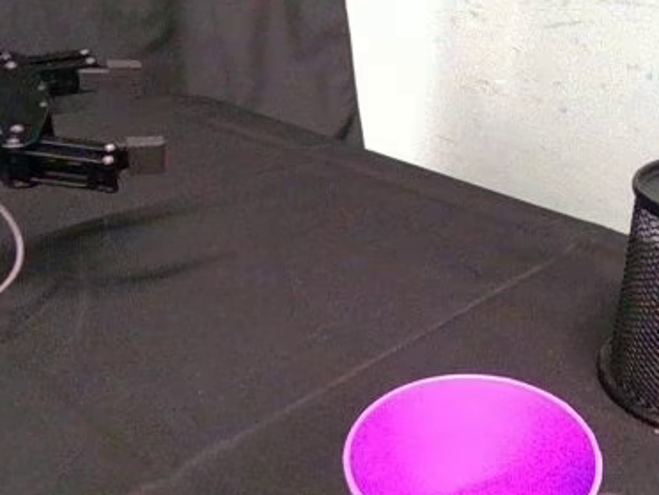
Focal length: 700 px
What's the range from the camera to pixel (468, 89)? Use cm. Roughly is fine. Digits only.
91
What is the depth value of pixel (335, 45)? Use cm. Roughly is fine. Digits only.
93
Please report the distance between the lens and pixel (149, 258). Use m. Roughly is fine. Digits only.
0.47
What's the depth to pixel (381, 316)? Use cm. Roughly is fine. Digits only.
39
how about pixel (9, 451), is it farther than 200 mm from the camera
Yes
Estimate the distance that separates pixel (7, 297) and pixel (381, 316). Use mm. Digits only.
224
